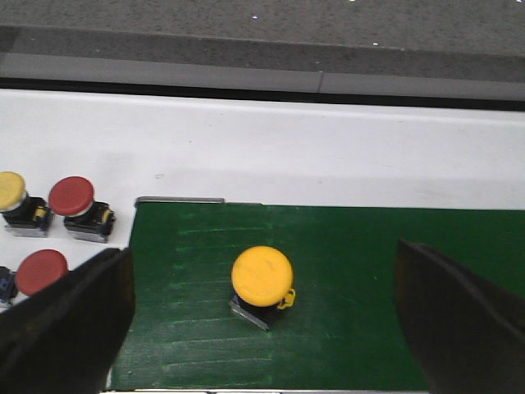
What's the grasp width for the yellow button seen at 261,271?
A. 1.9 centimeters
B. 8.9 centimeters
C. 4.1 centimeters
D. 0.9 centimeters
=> C
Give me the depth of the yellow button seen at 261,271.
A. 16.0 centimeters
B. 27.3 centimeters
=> B
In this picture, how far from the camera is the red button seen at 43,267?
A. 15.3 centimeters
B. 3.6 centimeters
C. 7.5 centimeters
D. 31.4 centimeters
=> D
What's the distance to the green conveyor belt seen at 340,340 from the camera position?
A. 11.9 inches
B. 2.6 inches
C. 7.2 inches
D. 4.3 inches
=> A
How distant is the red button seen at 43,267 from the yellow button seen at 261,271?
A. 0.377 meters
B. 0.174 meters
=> B
